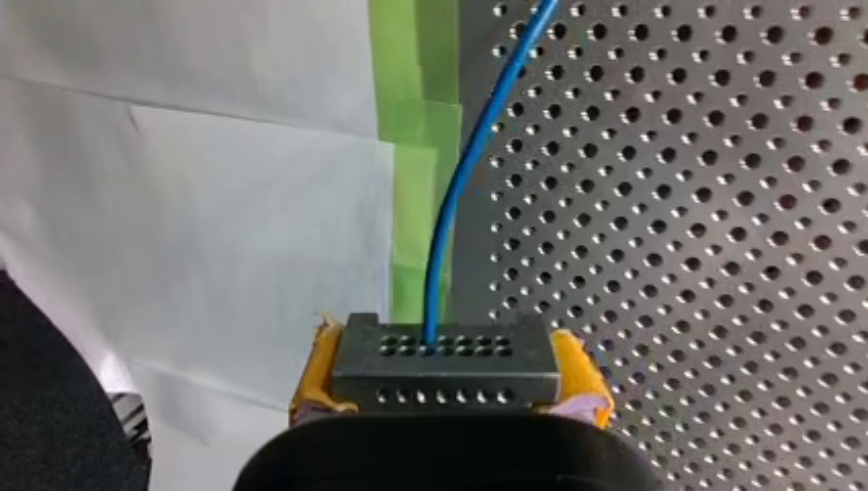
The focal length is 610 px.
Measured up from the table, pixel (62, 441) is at 0.03 m.
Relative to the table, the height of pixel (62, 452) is 0.04 m.
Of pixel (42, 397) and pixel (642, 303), pixel (42, 397) is higher.
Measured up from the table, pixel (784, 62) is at 0.00 m.
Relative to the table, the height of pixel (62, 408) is 0.02 m.
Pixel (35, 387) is 0.03 m above the table.
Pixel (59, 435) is 0.04 m above the table.
